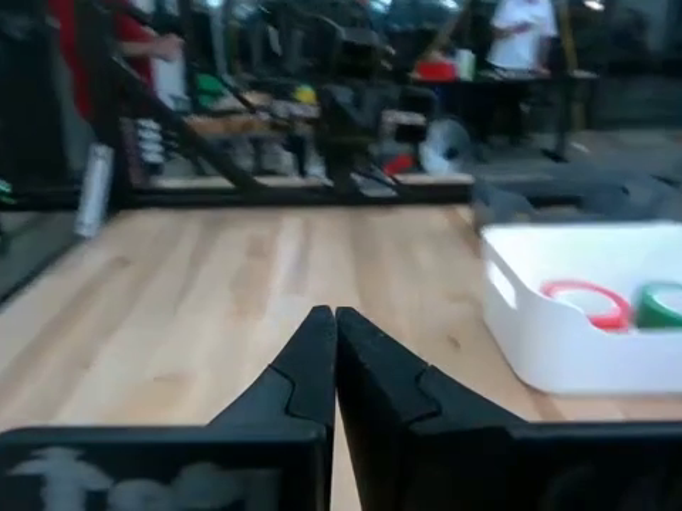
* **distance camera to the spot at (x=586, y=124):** 390.8 centimeters
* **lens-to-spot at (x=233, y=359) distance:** 38.3 centimeters
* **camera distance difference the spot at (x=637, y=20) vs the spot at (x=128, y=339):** 323.1 centimeters
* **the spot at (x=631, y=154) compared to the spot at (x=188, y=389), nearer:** the spot at (x=188, y=389)
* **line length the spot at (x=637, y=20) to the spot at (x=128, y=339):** 441.5 centimeters
